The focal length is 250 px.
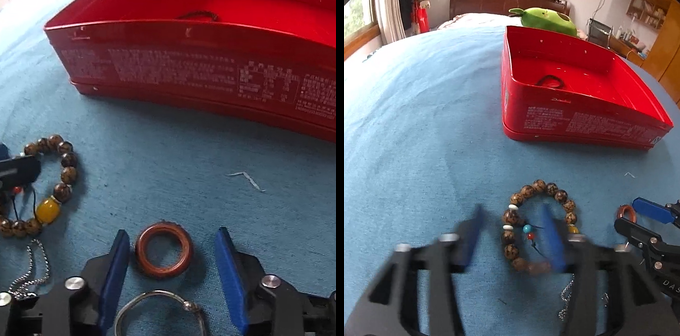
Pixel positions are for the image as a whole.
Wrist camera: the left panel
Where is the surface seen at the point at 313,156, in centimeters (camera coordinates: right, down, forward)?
(9.0, -0.7, 13.6)

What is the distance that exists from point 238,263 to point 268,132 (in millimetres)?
91

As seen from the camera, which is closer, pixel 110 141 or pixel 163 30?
pixel 163 30

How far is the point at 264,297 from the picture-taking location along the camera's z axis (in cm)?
7.0

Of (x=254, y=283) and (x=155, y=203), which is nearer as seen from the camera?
(x=254, y=283)

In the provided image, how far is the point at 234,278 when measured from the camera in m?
0.083

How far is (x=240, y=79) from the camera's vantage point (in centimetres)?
12.9

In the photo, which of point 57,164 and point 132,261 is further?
point 57,164

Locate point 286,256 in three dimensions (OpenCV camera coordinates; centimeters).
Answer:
(6.1, 4.5, 11.2)

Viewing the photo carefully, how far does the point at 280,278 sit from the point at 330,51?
0.334ft

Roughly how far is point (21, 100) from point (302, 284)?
0.895ft

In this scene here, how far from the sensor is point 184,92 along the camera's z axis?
15.7 cm

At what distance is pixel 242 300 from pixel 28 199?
0.149m

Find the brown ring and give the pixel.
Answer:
(164, 255)

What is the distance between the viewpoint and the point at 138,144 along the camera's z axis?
161 mm

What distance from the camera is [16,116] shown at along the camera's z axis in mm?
203

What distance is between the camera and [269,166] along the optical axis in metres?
0.138

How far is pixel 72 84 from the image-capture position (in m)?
0.190
